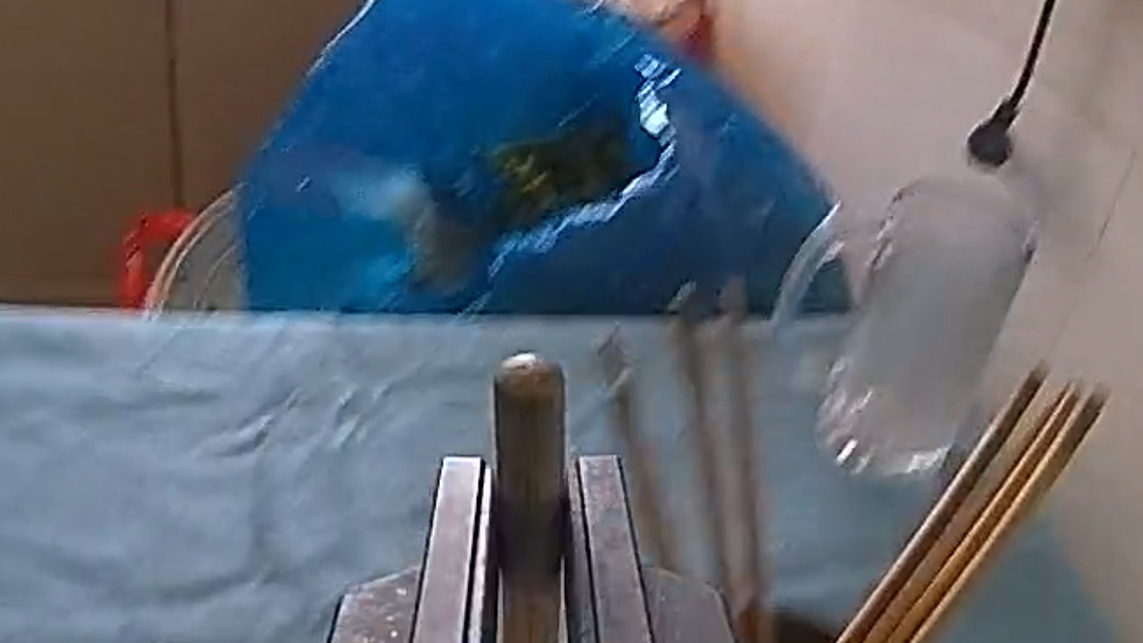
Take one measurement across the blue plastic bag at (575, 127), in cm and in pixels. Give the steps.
Physical size ≈ 39.8 cm
Opposite edges: (277, 123), (772, 130)
Apparent size = sqrt((772 - 277)^2 + (130 - 123)^2) = 495 px
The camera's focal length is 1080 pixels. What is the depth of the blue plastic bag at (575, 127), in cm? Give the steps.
Distance = focal length * physical size / apparent size = 1080 * 39.8 / 495 = 86.8 cm
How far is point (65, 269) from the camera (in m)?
1.66
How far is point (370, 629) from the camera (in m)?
0.09
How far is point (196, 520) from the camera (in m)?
0.49
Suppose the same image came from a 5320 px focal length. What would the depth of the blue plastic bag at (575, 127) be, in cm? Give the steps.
Distance = focal length * physical size / apparent size = 5320 * 39.8 / 495 = 427.7 cm
